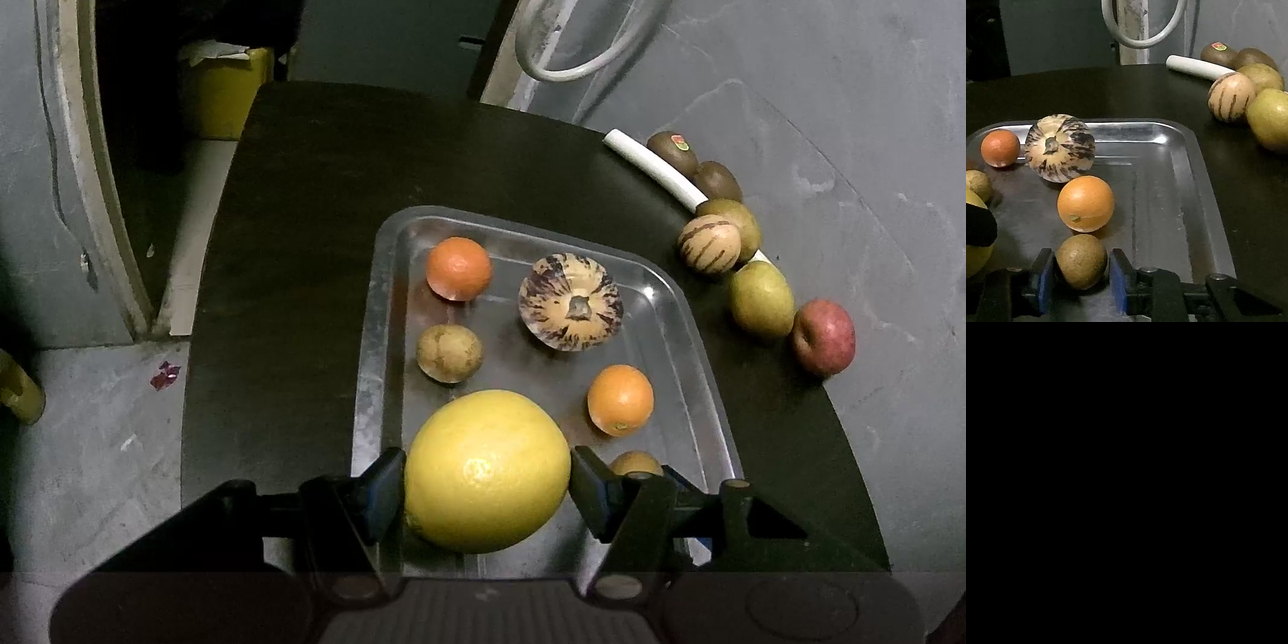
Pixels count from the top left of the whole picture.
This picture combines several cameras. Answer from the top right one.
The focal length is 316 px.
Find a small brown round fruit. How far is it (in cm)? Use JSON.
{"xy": [1081, 260], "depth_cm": 15.0}
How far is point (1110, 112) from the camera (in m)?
0.336
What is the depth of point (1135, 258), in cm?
17.9
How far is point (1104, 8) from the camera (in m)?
0.524
